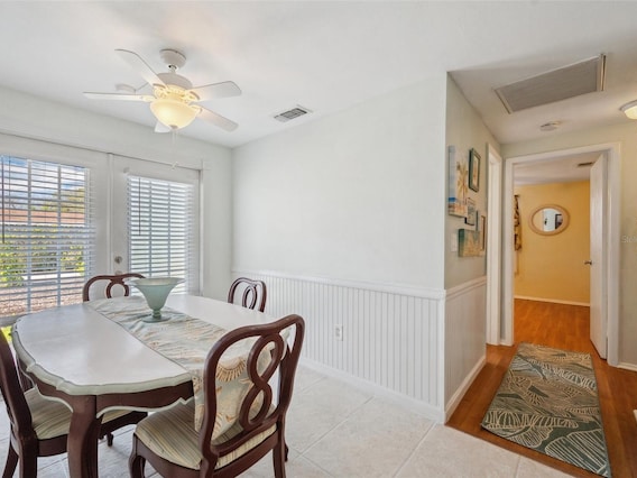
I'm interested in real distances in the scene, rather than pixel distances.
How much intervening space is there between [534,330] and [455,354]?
9.08 feet

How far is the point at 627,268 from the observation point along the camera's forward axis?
3.14m

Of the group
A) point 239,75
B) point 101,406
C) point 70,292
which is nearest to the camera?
point 101,406

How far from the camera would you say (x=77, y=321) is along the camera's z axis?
1.64 meters

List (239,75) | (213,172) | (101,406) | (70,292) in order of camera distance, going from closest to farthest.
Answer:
(101,406)
(239,75)
(70,292)
(213,172)

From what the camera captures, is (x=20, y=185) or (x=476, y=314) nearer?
(x=20, y=185)

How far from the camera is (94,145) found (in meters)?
2.64

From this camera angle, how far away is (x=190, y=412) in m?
1.29

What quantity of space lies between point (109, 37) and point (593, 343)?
5.39 m

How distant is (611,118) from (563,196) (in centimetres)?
372

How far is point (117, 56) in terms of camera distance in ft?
6.07

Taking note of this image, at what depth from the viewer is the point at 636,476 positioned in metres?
1.73

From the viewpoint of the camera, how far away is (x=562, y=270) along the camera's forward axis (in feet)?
20.0

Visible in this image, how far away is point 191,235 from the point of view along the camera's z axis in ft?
11.4

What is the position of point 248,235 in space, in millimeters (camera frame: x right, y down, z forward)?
(-861, -50, 3642)

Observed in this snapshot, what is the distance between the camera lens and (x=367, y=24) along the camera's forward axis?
1636mm

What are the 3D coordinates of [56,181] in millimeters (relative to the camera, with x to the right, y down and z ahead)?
(-2225, -491, 2452)

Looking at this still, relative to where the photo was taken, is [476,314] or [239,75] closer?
[239,75]

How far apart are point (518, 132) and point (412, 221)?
2.02 m

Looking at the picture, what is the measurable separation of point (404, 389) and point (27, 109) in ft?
12.0

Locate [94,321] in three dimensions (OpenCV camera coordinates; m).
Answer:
(-1.28, 0.47, 1.67)

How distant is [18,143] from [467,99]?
3588mm
